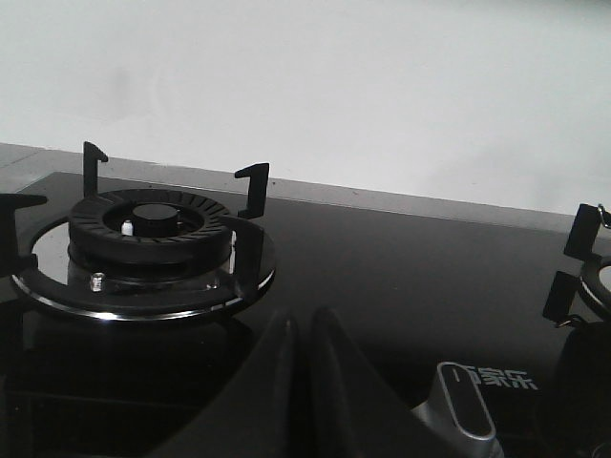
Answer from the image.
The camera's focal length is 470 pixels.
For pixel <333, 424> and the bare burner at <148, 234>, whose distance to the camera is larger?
the bare burner at <148, 234>
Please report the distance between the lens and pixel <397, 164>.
about 0.602 meters
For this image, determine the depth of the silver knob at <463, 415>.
about 0.188 meters
